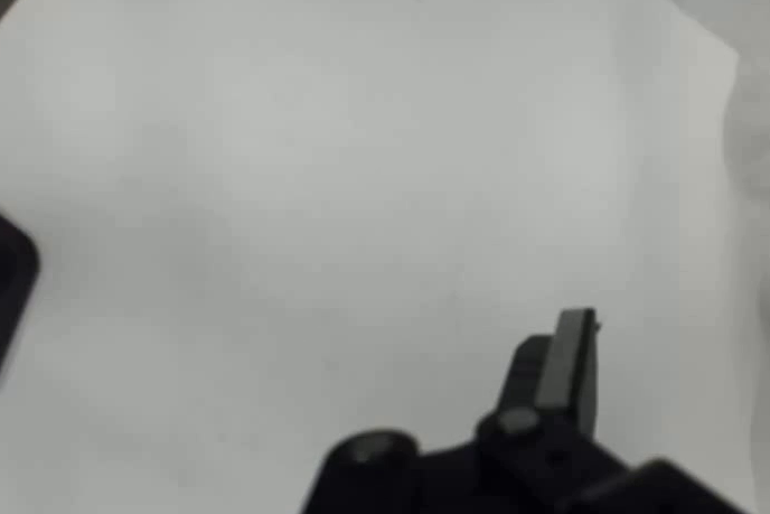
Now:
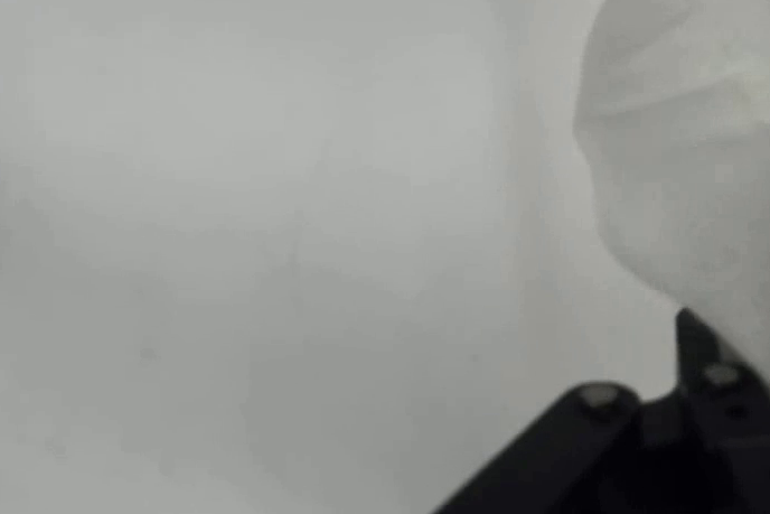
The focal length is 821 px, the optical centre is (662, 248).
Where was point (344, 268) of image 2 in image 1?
[494, 294]
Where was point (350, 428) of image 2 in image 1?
hidden
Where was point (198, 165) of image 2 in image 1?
[369, 210]
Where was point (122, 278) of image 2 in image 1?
[306, 302]
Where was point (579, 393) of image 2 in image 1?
on the gripper
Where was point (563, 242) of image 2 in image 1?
[677, 274]
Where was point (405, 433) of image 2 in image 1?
hidden
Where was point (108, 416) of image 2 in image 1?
[296, 413]
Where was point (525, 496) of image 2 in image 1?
on the gripper
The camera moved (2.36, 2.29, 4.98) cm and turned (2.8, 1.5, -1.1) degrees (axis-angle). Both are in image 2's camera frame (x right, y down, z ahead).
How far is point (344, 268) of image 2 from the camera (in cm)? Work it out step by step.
Match in image 1: (494, 294)
Lens distortion: small
Without the rotation = (494, 294) rotated by (-2.8, -1.5, 1.1) degrees = (470, 331)
Shift in x = 470 − 344 = 126 px
Pixels from centre = 470 − 662 = -192 px
Depth = (focal length × move right − pixels from centre × move ahead) ÷ shift = (821 × 2.36 − (-192) × 4.98) ÷ 126 = (1937.56 − (-956.16)) ÷ 126 = 2893.72 ÷ 126 = 23.0 cm
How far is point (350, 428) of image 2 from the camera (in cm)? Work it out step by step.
Match in image 1: hidden, so can't triangulate
Estimated depth ≈ 23.4 cm
